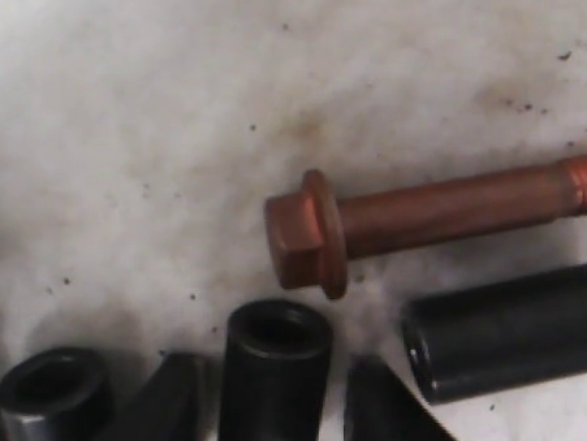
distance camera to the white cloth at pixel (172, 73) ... 9.5 cm
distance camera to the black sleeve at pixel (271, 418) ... 10.6 cm
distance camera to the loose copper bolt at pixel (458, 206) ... 9.9 cm
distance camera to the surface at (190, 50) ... 9.4 cm
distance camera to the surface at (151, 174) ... 10.1 cm
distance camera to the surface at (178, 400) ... 9.3 cm
